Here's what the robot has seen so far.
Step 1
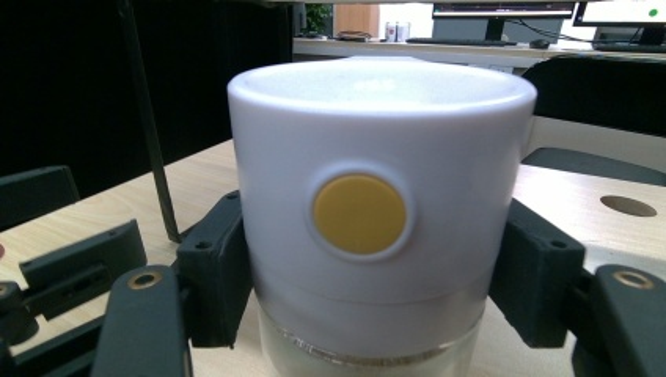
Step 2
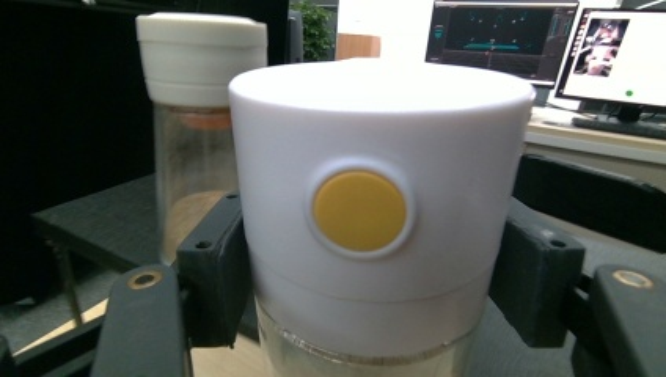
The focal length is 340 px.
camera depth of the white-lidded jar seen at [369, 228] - 6.0 centimeters
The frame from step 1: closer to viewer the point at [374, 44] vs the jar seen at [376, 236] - the jar seen at [376, 236]
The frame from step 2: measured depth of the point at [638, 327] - 5.5 centimeters
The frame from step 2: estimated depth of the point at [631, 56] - 130.7 centimeters
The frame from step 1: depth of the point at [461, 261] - 6.7 centimeters
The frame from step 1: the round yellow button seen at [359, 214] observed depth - 5.8 centimeters
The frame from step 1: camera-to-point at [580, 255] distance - 7.1 centimeters
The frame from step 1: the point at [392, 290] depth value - 6.5 centimeters
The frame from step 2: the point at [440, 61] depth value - 169.2 centimeters
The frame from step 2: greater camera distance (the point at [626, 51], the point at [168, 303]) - the point at [626, 51]
